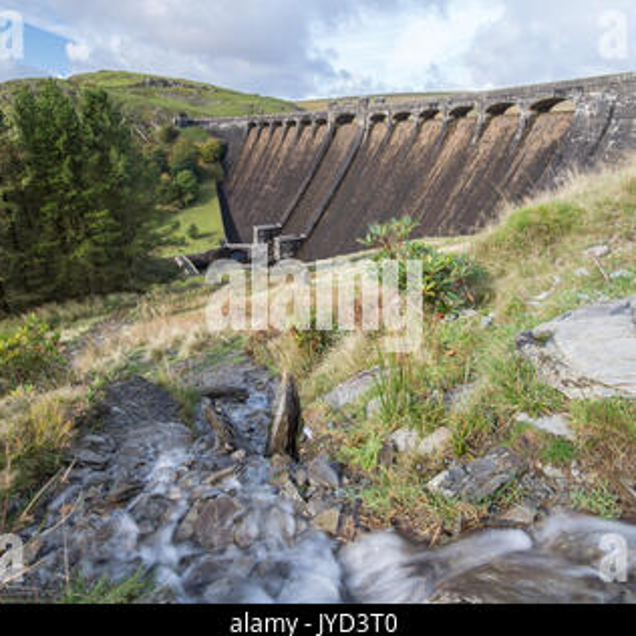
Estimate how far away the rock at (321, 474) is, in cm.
334.2
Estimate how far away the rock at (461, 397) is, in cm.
360.4
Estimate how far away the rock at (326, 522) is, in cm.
293.6
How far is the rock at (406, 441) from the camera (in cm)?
341.5
